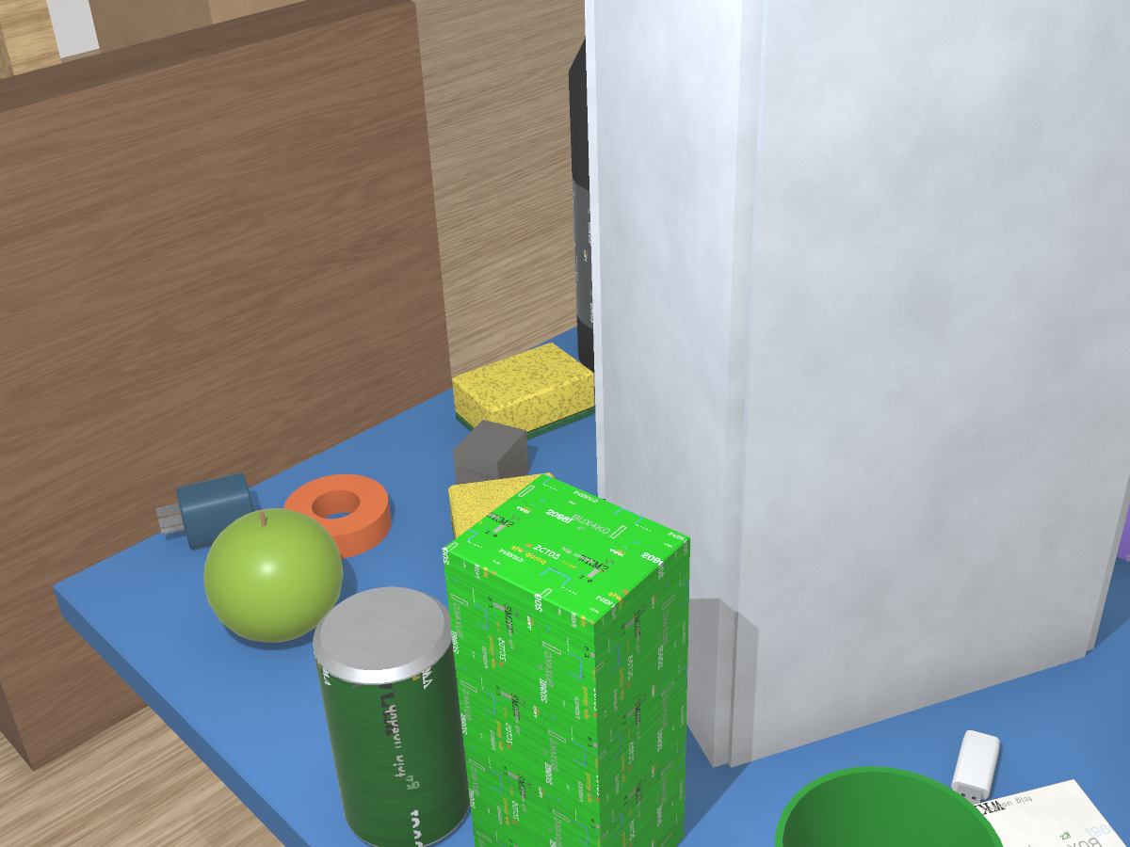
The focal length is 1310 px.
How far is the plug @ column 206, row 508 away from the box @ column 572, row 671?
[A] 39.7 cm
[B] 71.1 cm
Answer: A
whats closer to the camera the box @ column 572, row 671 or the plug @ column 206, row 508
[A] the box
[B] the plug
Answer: A
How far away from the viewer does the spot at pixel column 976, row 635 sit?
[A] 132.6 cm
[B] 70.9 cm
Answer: B
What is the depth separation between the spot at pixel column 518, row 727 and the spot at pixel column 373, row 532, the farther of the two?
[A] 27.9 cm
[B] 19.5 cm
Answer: A
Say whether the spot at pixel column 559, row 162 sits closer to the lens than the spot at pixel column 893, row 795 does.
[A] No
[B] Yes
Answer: A
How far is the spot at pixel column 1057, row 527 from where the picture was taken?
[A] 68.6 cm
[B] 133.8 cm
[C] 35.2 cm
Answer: A
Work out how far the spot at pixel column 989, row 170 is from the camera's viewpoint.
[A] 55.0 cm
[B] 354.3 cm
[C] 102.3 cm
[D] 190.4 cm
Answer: A
